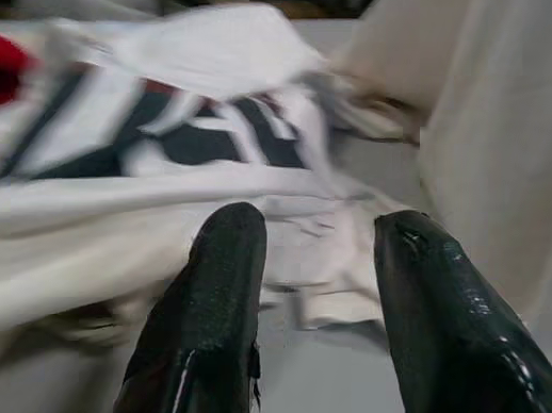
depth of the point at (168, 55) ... 28.7 centimetres
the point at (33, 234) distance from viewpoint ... 15.2 centimetres
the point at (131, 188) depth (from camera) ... 16.7 centimetres
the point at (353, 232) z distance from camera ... 27.1 centimetres
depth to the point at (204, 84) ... 26.8 centimetres
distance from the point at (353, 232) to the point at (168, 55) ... 16.7 centimetres
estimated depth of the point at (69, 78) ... 22.5 centimetres
